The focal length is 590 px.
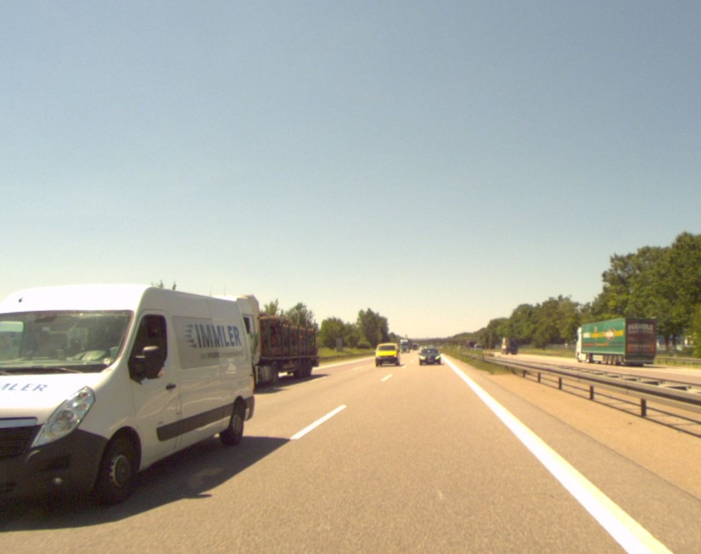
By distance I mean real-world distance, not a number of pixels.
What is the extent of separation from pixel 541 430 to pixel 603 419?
2189 millimetres

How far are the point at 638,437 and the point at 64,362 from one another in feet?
28.5

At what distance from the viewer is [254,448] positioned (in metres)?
10.1

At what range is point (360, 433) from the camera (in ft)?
36.9

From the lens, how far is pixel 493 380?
1000 inches

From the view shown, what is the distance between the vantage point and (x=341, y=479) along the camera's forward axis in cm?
734

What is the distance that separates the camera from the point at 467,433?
10.6 meters

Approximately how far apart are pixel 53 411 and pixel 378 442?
17.9 ft

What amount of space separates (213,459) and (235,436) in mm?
600

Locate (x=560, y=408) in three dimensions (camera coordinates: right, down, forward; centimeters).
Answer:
(523, 327, 1384)

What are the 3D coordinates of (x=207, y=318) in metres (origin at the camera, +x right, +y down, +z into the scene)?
(-2.09, 0.68, 9.32)

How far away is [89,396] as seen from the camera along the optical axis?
6327 mm

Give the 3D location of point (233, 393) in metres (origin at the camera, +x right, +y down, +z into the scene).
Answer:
(-1.85, 1.93, 9.76)

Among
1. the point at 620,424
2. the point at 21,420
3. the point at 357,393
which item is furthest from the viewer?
the point at 357,393

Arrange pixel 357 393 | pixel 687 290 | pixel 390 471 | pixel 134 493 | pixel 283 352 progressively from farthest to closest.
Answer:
1. pixel 687 290
2. pixel 283 352
3. pixel 357 393
4. pixel 390 471
5. pixel 134 493

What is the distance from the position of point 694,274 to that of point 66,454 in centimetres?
8116

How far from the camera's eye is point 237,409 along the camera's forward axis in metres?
10.3

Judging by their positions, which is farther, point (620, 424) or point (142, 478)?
point (620, 424)

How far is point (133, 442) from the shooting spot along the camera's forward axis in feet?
21.8

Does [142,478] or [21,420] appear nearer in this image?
[21,420]

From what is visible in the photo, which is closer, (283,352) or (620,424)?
(620,424)

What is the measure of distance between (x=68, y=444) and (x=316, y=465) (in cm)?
343

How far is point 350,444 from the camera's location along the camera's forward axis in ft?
32.6
